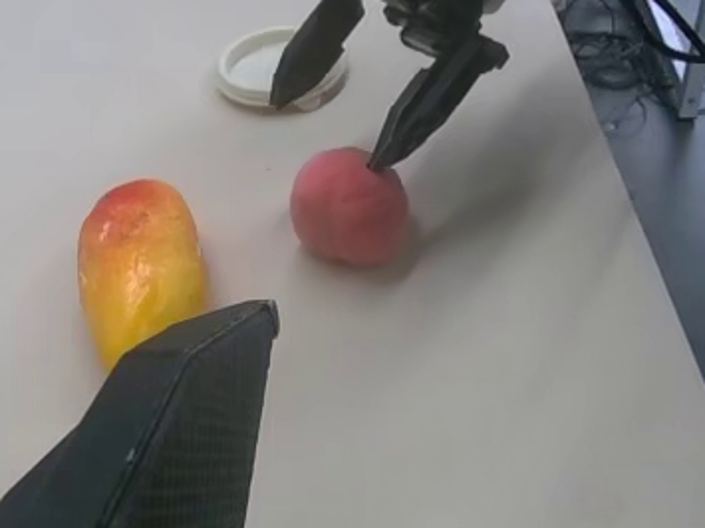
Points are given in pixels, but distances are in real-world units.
What distance separates pixel (521, 96) from pixel (525, 334)?
Answer: Approx. 189 mm.
How far back from the lens is pixel (525, 334)?
Answer: Approx. 347 mm.
What margin of depth does pixel (521, 96) have over pixel (247, 366)?
Answer: Approx. 386 mm.
Of pixel (251, 139) and pixel (533, 255), is the latter farther from the camera?
Answer: No.
Let me know the depth of pixel (68, 360).
Answer: Approx. 381 mm.
How far is pixel (519, 390) from me, looking through this camera?
Answer: Approx. 327 mm.
